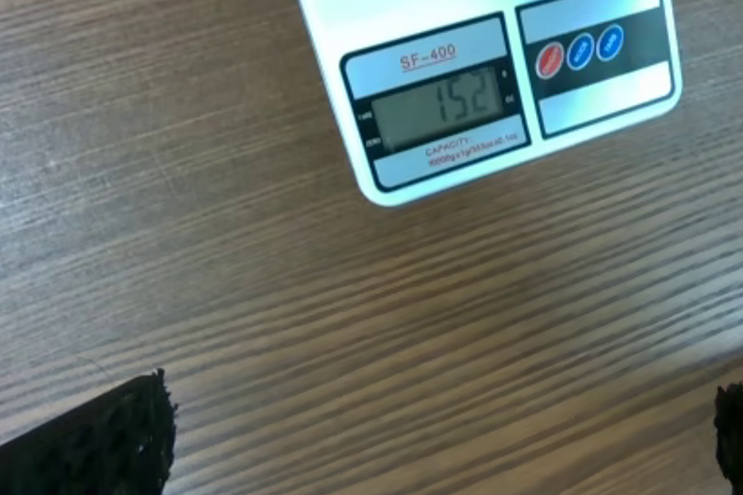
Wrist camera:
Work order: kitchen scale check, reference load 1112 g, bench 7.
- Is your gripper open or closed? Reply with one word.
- Open
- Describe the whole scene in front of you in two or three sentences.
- A white digital scale lies at the top of the view, with a grey screen and a few round buttons, one red and the others blue. It rests on a brown surface with a striped wood grain. Dark, textured gripper fingers show at the lower left and lower right edges.
- Tell me the gap between the fingertips and the grey display located at x=435, y=102. Answer in a sentence.
- The grey display located at x=435, y=102 is located 15.6 cm from the end effector's fingertips.
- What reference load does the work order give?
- The work order gives a reference load of 1112 g.
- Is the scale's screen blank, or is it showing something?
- The screen is showing a number.
